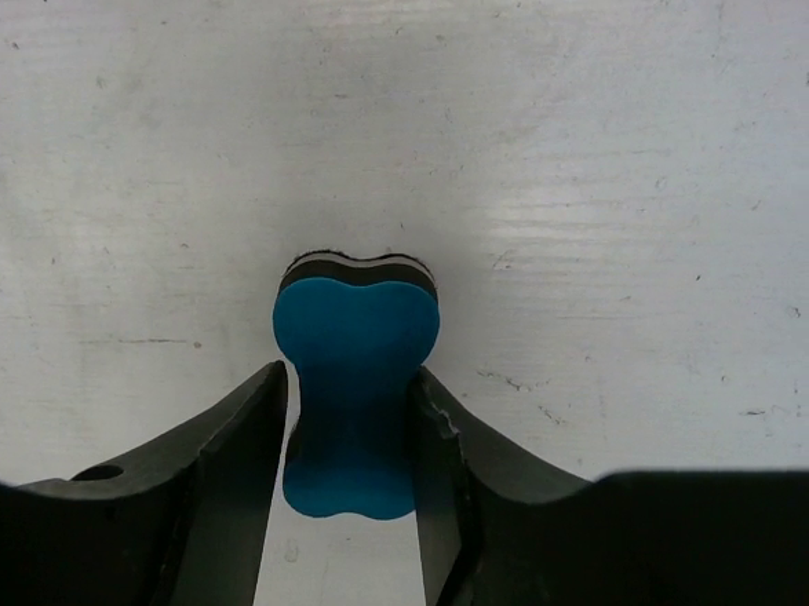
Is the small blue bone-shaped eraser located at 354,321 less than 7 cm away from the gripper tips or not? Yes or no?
Yes.
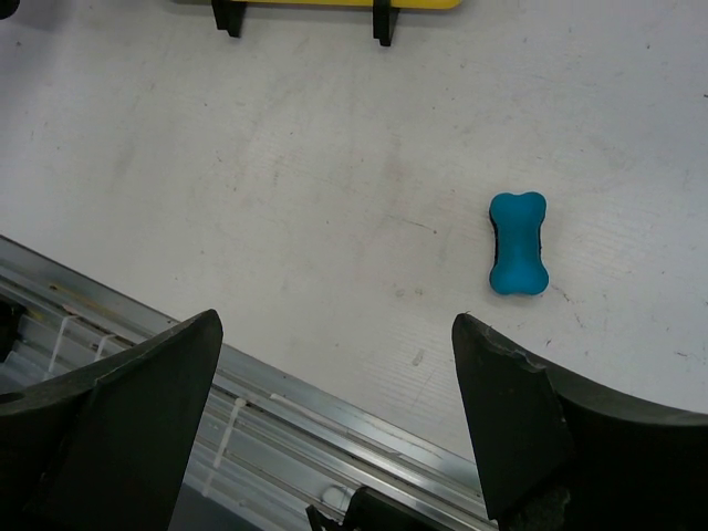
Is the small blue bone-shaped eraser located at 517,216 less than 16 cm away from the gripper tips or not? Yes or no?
No.
